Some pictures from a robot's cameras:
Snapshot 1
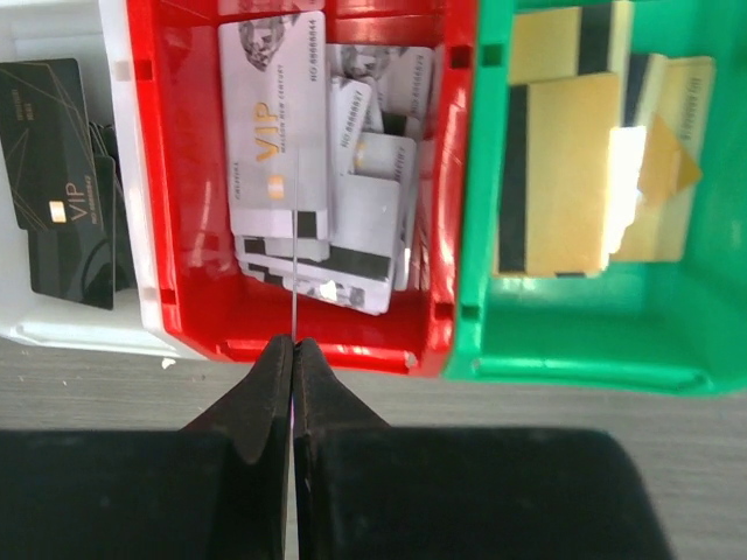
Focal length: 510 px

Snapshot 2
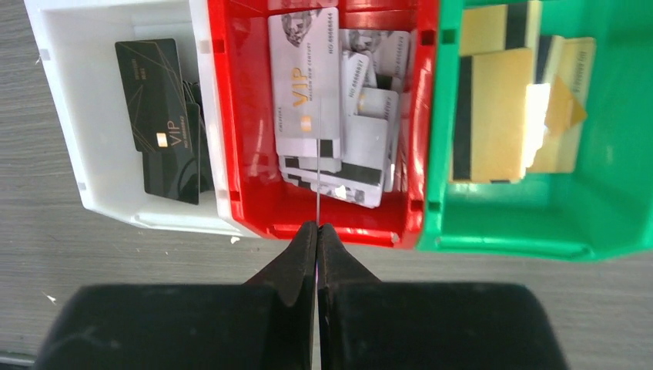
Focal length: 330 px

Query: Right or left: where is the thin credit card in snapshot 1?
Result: left
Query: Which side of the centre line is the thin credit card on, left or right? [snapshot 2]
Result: left
